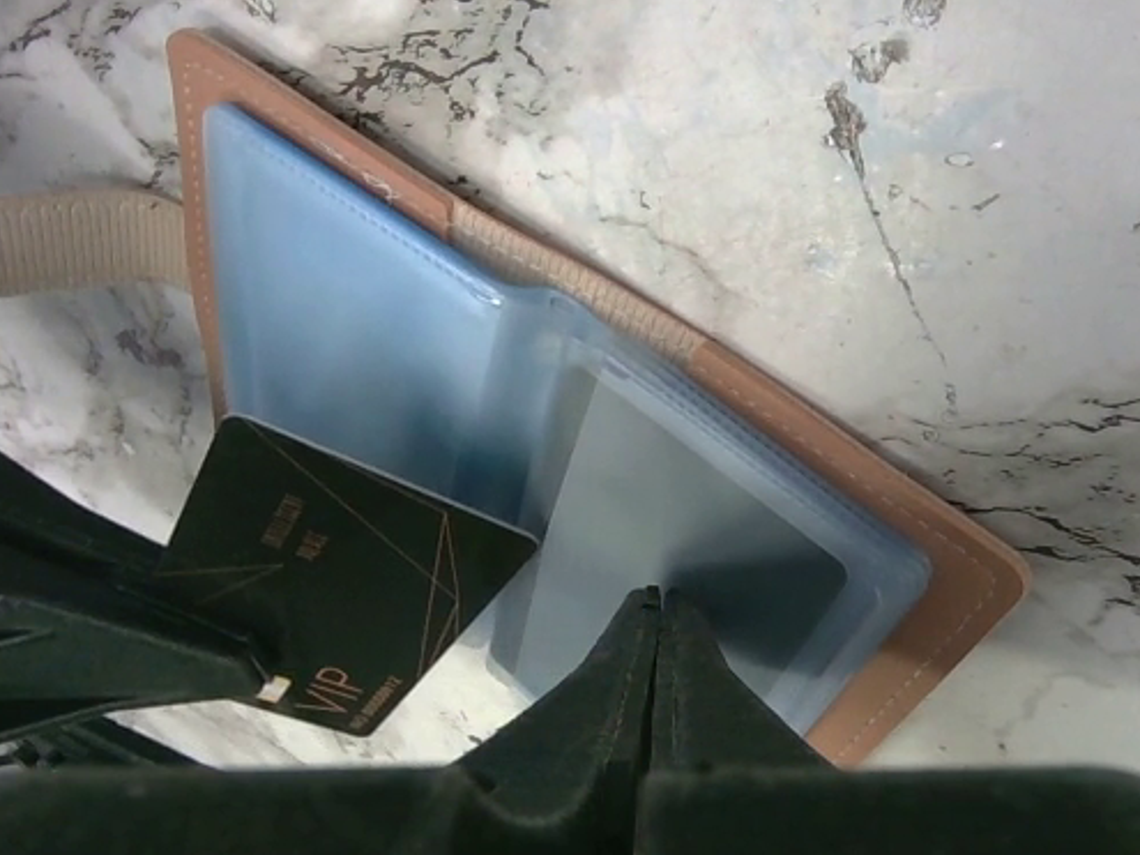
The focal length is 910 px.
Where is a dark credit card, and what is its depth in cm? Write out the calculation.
Pixel: (307, 551)
Edges: (175, 528), (449, 643)
Span in the image = √((449 − 175)² + (643 − 528)²) = 297 px
True span ≈ 5.3 cm
Depth = focal length × true span / span in the image = 910 × 5.3 / 297 = 16.2 cm
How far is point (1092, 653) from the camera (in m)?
0.131
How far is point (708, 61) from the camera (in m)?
0.110
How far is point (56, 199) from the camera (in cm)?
16.9
